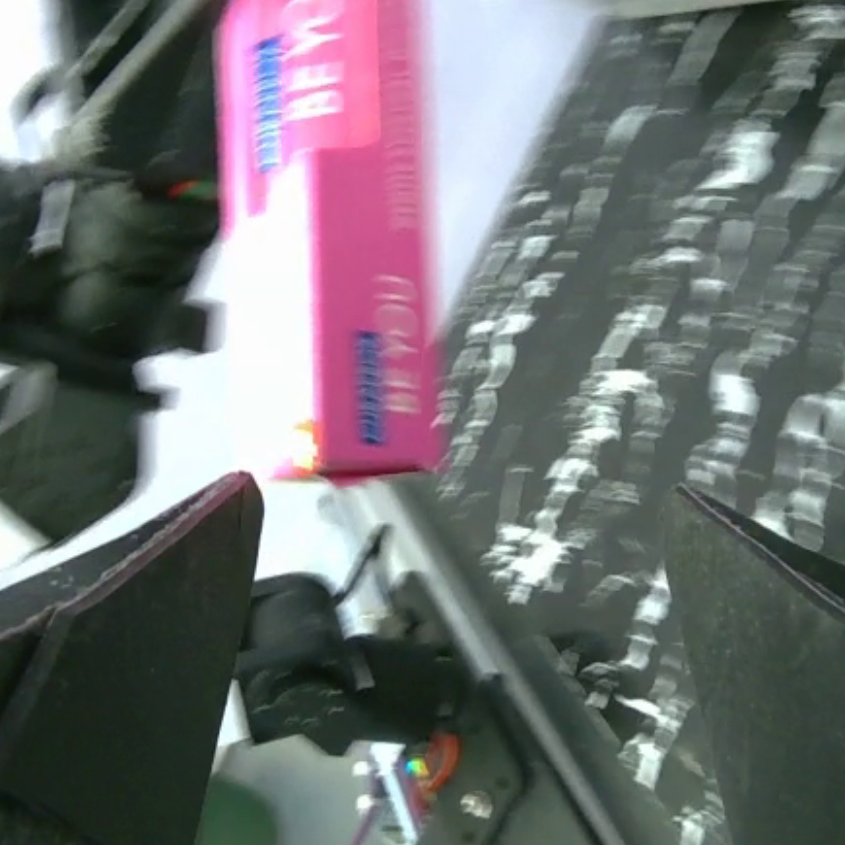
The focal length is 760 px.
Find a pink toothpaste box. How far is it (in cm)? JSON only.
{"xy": [321, 35], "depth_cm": 16.3}
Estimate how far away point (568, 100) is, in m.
0.60
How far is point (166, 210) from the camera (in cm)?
25.1
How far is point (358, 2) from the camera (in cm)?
16.1
